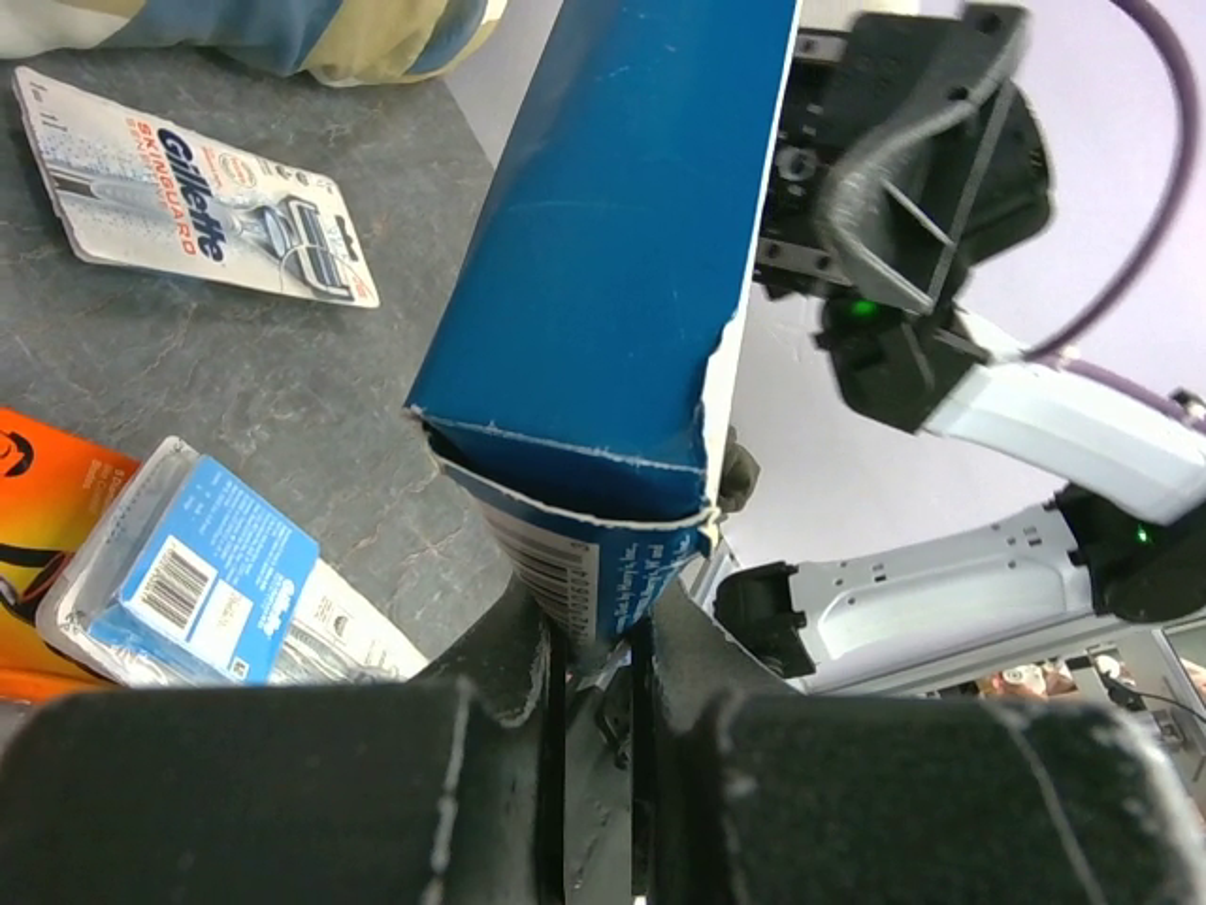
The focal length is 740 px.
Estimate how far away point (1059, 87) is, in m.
0.655
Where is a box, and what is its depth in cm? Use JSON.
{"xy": [571, 394], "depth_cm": 7.1}
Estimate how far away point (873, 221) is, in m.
0.210
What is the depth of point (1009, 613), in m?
0.513
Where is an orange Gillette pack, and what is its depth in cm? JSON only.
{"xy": [61, 479], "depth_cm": 28.6}
